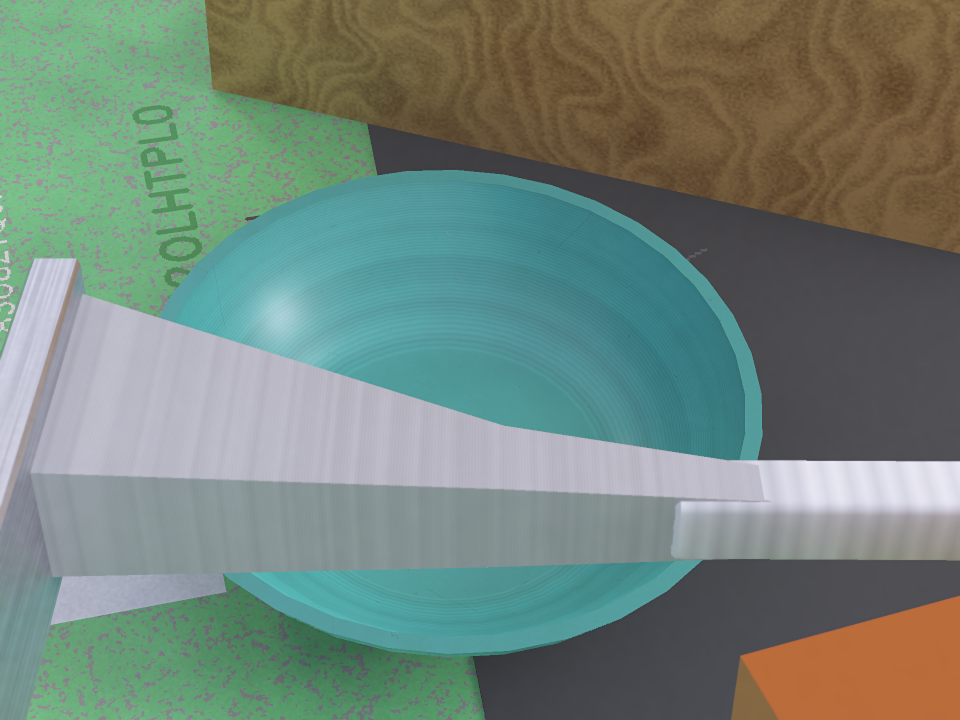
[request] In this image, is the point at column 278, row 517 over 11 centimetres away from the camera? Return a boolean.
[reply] True
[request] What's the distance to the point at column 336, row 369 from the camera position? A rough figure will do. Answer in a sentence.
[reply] The camera is separated from the point at column 336, row 369 by 35 centimetres.
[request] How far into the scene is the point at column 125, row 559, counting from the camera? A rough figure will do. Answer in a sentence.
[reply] The point at column 125, row 559 is at a depth of 20 centimetres.
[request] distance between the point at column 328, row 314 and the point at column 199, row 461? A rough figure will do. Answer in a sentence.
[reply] A string stretched from the point at column 328, row 314 to the point at column 199, row 461 would measure 16 centimetres.
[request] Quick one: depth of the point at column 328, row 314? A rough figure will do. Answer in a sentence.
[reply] Judging by eye, the point at column 328, row 314 is 35 centimetres from the camera.
